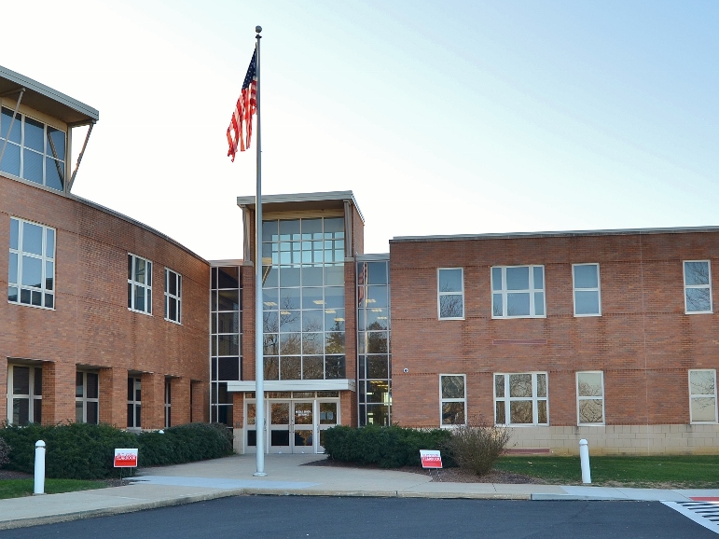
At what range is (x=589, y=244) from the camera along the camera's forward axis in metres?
35.2

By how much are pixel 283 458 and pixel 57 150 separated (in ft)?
40.3

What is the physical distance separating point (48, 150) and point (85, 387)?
7.53 m

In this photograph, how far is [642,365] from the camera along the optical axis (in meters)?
34.5

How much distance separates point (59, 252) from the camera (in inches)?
1139

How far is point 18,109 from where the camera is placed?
2810 cm

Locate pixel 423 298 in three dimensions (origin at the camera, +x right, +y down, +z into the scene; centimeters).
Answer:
(220, 101, 3526)

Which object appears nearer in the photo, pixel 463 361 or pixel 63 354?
pixel 63 354

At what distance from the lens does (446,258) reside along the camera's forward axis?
35.5m

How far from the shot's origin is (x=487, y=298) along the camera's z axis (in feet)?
116

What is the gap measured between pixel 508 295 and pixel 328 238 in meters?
7.60

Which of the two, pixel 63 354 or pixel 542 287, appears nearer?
pixel 63 354

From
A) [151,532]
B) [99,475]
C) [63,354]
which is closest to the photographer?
[151,532]

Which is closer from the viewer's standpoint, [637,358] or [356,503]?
[356,503]

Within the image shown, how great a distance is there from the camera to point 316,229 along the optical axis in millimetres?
39225

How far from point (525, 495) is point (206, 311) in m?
22.4

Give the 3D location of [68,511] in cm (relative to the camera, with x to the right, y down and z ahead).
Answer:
(-469, 391, 1622)

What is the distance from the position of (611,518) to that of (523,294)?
18902 millimetres

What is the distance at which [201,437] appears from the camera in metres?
33.0

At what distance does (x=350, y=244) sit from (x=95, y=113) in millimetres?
11851

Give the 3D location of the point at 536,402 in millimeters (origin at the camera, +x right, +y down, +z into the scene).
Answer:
(5922, 4457, 34667)

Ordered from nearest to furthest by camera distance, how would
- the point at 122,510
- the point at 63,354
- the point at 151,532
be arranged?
the point at 151,532, the point at 122,510, the point at 63,354

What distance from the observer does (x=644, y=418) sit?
3419 centimetres
